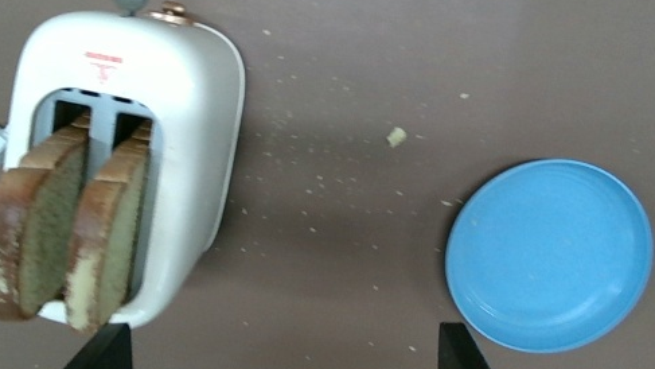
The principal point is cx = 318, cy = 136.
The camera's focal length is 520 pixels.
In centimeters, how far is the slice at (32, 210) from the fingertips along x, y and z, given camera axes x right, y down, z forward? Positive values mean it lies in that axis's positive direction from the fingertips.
(-15.0, -2.1, 12.5)

